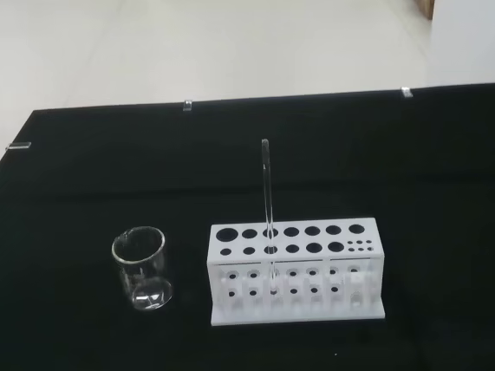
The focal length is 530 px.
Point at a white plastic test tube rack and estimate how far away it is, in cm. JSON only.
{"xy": [329, 260], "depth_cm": 68.1}
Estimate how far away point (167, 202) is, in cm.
91.4
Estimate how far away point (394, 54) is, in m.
3.08
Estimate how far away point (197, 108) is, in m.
1.18
